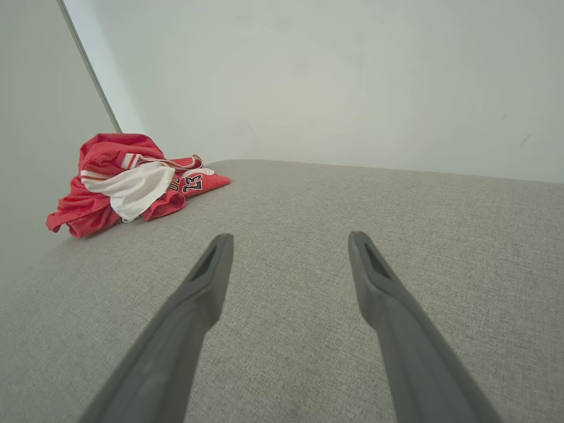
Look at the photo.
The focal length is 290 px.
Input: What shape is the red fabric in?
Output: An irregular, crumpled heap
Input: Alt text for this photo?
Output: A crumpled red and white jersey lies on a grey surface beyond two gripper fingers.
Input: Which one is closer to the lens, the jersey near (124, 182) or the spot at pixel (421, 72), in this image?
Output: The jersey near (124, 182).
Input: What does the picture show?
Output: A robot gripper's two dark fingers point over a plain grey surface, with a bunched-up red jersey at the left near a pale wall.
